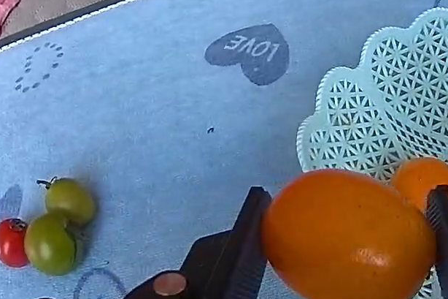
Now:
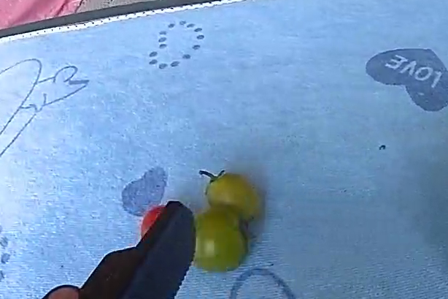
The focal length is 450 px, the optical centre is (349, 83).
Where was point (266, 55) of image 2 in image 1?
[114, 60]
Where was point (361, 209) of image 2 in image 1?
[188, 196]
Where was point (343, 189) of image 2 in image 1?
[172, 179]
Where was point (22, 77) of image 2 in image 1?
out of view
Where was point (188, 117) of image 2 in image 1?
[42, 133]
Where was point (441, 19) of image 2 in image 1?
out of view
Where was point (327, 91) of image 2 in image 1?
[165, 84]
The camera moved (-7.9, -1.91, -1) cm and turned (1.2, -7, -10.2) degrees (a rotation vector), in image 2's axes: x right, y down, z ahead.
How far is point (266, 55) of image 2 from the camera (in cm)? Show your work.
In image 1: (114, 60)
Lens distortion: too large to triangulate
Estimated depth ≈ 37.1 cm
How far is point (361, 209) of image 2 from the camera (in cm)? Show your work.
In image 1: (188, 196)
Lens distortion: too large to triangulate
Estimated depth ≈ 25.7 cm
